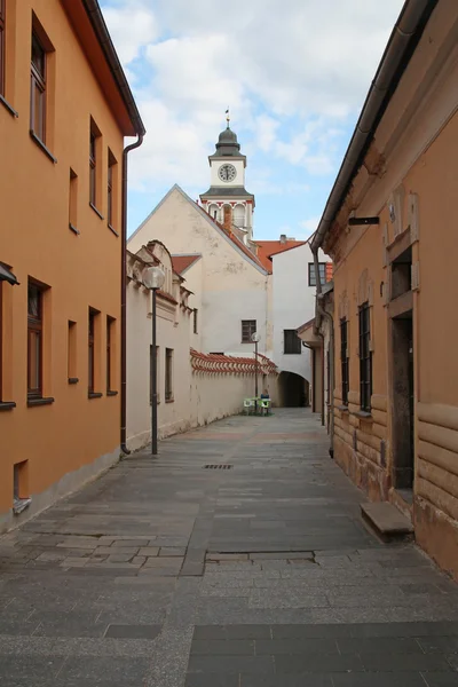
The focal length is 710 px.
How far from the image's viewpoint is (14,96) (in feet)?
23.0

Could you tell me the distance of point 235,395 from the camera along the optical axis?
1262 inches

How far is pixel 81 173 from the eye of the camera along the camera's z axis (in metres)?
10.2

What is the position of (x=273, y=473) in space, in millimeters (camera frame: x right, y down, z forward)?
(717, 2115, 11602)

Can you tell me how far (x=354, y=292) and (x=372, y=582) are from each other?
574 centimetres

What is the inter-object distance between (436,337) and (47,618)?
3546 mm

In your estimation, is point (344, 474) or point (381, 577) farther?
point (344, 474)

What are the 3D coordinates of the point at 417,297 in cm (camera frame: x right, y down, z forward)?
(166, -41, 630)

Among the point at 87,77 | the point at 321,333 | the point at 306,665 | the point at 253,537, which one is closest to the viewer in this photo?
the point at 306,665

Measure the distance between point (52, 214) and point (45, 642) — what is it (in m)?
5.65

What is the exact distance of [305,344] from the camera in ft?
101

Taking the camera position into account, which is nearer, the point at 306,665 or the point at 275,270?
the point at 306,665

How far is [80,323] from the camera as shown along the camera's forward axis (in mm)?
10258

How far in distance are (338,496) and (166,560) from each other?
12.2 ft

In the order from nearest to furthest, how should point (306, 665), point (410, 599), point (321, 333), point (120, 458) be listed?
1. point (306, 665)
2. point (410, 599)
3. point (120, 458)
4. point (321, 333)

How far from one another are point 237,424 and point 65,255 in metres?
16.9

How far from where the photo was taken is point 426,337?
6023mm

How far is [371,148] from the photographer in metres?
7.57

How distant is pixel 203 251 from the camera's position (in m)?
43.2

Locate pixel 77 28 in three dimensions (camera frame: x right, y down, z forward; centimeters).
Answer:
(-205, -426, 963)

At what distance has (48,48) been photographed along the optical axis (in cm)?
861

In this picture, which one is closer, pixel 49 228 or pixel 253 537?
pixel 253 537

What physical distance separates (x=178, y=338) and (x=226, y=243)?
78.2ft
